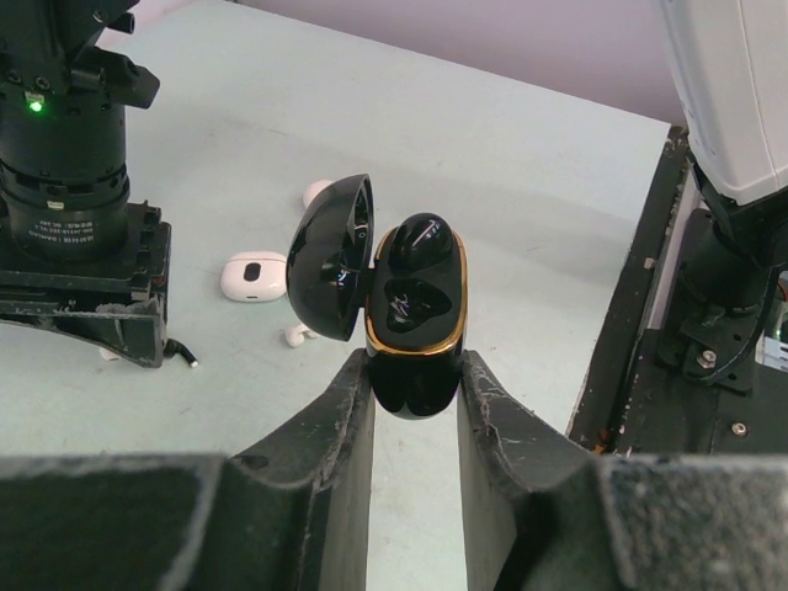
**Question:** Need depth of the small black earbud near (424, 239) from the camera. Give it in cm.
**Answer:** 13.1 centimetres

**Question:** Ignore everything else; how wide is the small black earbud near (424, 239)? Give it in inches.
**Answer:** 0.6 inches

